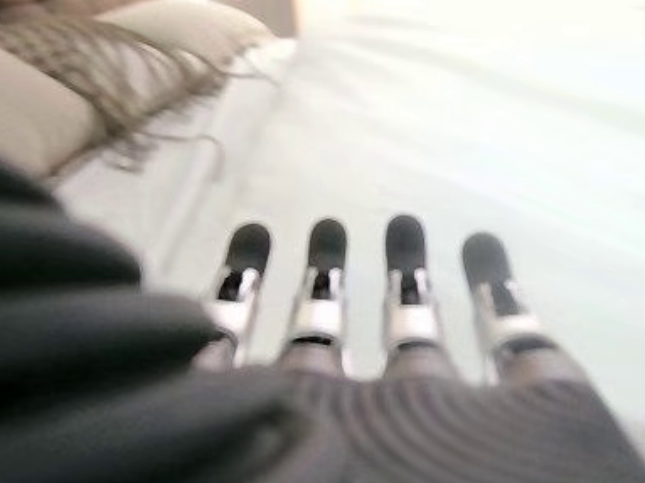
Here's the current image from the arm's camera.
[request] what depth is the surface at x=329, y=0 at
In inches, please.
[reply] Close to 113.5 in.
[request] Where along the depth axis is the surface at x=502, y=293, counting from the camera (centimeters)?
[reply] 10.5 cm or so.
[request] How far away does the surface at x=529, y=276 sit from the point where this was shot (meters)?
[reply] Approximately 0.386 m.
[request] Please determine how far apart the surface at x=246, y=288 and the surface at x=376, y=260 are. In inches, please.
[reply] That's roughly 13.6 in.
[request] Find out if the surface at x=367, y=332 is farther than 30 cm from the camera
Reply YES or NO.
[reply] YES
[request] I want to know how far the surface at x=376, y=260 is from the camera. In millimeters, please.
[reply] 470 mm or so.
